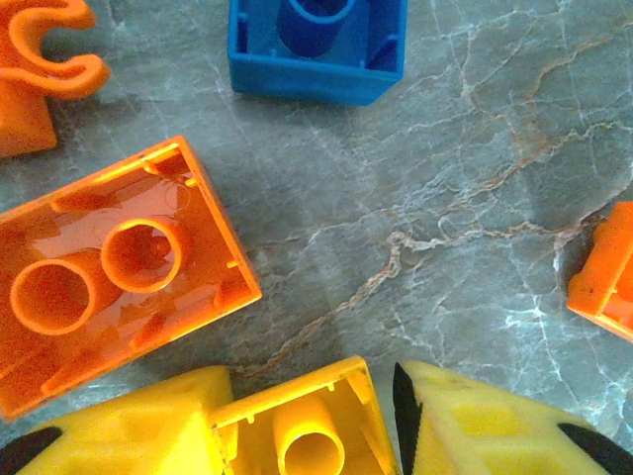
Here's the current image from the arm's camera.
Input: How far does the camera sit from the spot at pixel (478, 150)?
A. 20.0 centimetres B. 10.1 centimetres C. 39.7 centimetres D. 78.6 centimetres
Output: B. 10.1 centimetres
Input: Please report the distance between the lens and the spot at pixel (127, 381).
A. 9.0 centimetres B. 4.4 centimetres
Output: A. 9.0 centimetres
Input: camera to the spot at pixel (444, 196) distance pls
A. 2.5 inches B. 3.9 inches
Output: B. 3.9 inches
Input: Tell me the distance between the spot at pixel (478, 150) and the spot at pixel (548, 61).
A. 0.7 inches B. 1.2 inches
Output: B. 1.2 inches
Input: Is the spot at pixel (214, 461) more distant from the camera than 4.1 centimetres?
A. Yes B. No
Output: A. Yes
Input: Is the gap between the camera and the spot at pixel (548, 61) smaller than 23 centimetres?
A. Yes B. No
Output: A. Yes
